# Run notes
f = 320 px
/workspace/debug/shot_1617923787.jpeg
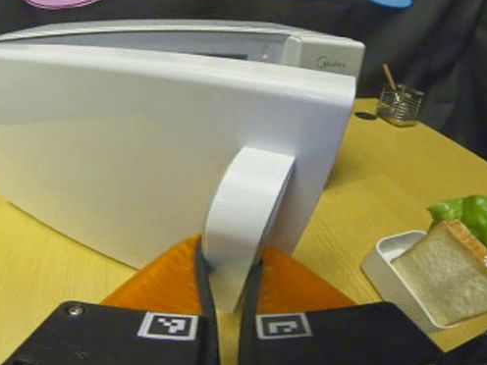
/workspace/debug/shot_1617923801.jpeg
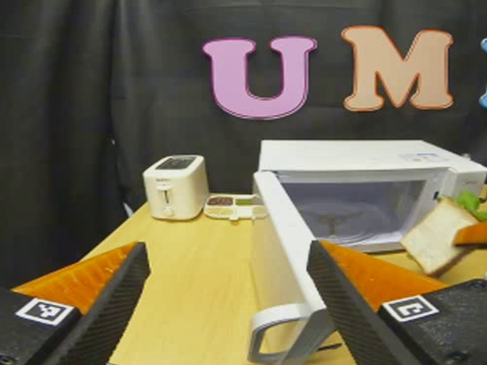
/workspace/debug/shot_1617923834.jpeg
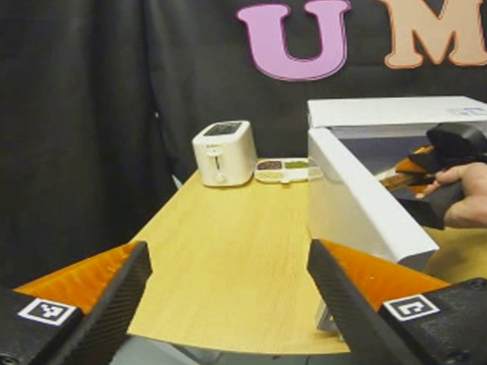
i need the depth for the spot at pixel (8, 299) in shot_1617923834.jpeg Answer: 3.0 inches
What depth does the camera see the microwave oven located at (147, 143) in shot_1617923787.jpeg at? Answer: 5.7 inches
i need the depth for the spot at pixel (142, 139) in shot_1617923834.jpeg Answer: 35.1 inches
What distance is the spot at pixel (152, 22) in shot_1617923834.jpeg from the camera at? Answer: 31.1 inches
